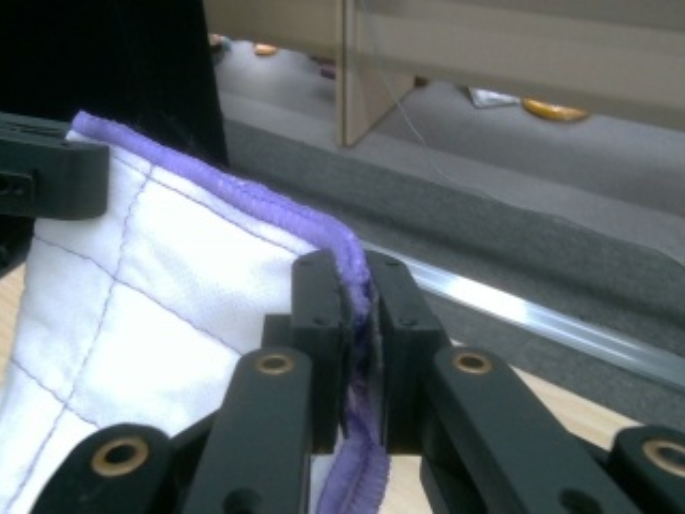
Q1. For this photo, is pixel (384,322) or pixel (529,95) closer to the camera? Reply in plain English.
A1. Pixel (384,322) is in front.

Q2. Find the depth of pixel (660,86). Roughly is fine. Reply in plain English.
A2. Somewhere near 120cm.

Q3. Say the depth of pixel (660,61). Roughly is fine. Reply in plain English.
A3. 116cm.

Q4. If you measured from the camera, would pixel (232,397) or pixel (598,309) be closer? Reply in plain English.
A4. It's pixel (232,397).

Q5. Is pixel (9,260) less than 300cm away from where the picture was taken? Answer yes or no.
A5. Yes

Q6. Between pixel (232,397) and pixel (9,260), how far is it? Roughly is fine. Reply in plain English.
A6. 161cm or so.

